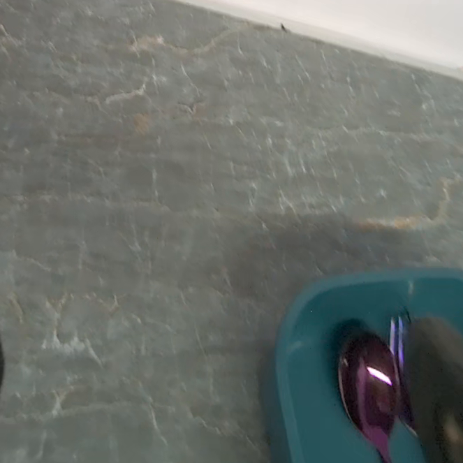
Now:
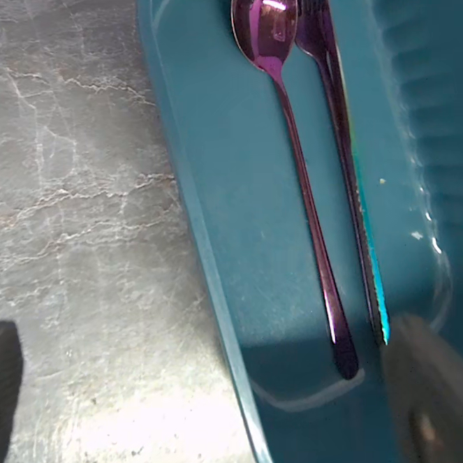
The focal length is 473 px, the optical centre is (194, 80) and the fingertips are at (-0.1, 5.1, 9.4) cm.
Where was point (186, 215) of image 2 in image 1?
out of view
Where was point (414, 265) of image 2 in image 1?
out of view
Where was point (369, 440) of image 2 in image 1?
out of view
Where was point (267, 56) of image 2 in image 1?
[374, 426]
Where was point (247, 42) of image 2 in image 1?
[355, 408]
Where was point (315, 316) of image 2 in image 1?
out of view
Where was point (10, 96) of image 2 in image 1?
[148, 425]
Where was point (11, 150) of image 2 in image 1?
out of view
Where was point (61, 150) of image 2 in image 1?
out of view
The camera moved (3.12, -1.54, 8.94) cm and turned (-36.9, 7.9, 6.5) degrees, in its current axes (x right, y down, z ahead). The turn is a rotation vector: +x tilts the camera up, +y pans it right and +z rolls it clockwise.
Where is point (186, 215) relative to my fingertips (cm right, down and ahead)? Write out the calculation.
Same point in image 1: out of view, so can't triangulate
Estimated depth: about 17.8 cm
Right of the camera: about -0.3 cm
Down from the camera: about 4.8 cm
From the fingertips = (right, down, depth) - fingertips = (-0.3, 4.8, 17.8) - (-0.1, 5.1, 9.4) = (-0.2, -0.3, 8.4) cm
Is that point where the fingertips would close? no
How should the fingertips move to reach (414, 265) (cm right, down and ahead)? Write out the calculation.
Same point in image 1: out of view, so can't triangulate
Estimated depth: about 26.9 cm
Right of the camera: about 12.5 cm
Down from the camera: about 9.9 cm
From the fingertips = (right, down, depth) - fingertips = (12.5, 9.9, 26.9) - (-0.1, 5.1, 9.4) = (12.6, 4.8, 17.5) cm
Is that point where the fingertips would close? no
